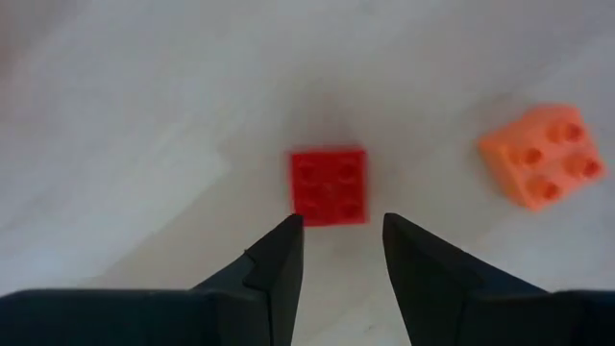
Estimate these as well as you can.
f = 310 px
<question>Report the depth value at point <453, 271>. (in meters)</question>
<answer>0.066 m</answer>
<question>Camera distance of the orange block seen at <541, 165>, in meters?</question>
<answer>0.121 m</answer>
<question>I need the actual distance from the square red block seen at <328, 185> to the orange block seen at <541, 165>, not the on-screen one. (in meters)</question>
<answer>0.084 m</answer>
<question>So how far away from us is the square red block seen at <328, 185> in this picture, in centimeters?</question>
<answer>12.4 cm</answer>
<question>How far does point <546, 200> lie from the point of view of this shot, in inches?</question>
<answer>4.9 in</answer>
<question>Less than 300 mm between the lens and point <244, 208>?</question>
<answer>Yes</answer>
